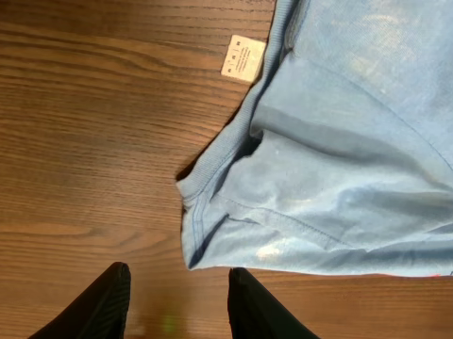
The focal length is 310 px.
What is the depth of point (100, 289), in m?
0.07
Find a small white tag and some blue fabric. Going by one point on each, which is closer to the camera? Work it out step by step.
Small white tag: pixel (242, 64), depth: about 20.3 cm
Blue fabric: pixel (348, 201), depth: about 26.5 cm
Depths: 20.3 < 26.5
Answer: small white tag
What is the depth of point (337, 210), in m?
0.27
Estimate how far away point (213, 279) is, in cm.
31.4
